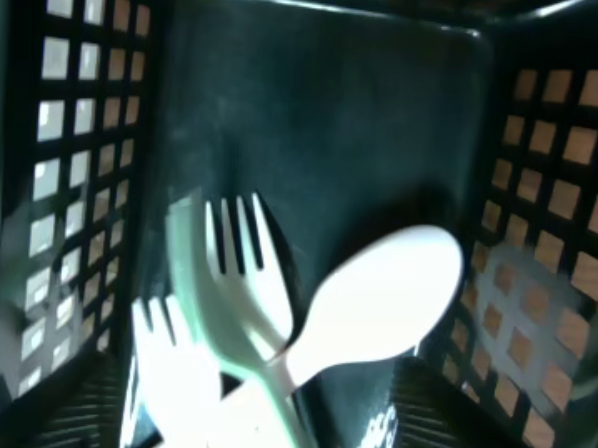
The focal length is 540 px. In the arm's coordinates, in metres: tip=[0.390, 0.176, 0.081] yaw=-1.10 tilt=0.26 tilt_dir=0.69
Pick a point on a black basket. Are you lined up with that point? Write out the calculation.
Black basket: at (485, 67)
Going straight down, the gripper lands at: (265, 265)
Gap right in the picture ≈ 0.065 m
Gap up in the picture ≈ 0.061 m
Picture right, in the arm's axes = (cos(yaw), sin(yaw)) = (cos(-1.10), sin(-1.10)) = (0.454, -0.891)
Picture up, in the arm's axes = (-sin(yaw), cos(yaw)) = (0.891, 0.454)
Move = gap right × picture right + gap up × picture up = 0.065 × (0.454, -0.891) + 0.061 × (0.891, 0.454) = (0.084, -0.030) m
New position = tip + move = (0.390, 0.176) + (0.084, -0.030) = (0.474, 0.146) m
Distance to move = √(0.084² + (-0.030)²) = 0.089 m
Lined up (within 0.02 m)? 0.089 ≥ 0.02, so no
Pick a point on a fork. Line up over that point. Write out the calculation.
Fork: at (175, 363)
Going straight down, the gripper lands at: (265, 265)
Gap right in the picture ≈ -0.027 m
Gap up in the picture ≈ -0.028 m
Picture right, in the arm's axes = (cos(yaw), sin(yaw)) = (cos(-1.10), sin(-1.10)) = (0.454, -0.891)
Picture up, in the arm's axes = (-sin(yaw), cos(yaw)) = (0.891, 0.454)
Move = gap right × picture right + gap up × picture up = -0.027 × (0.454, -0.891) + (-0.028) × (0.891, 0.454) = (-0.037, 0.011) m
New position = tip + move = (0.390, 0.176) + (-0.037, 0.011) = (0.353, 0.187) m
Distance to move = √((-0.037)² + 0.011²) = 0.039 m
Lined up already (within 0.02 m)? 0.039 ≥ 0.02, so no
